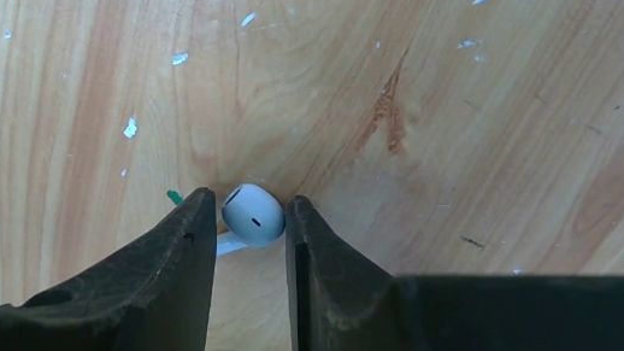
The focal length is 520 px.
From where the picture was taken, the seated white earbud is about 15.0cm away.
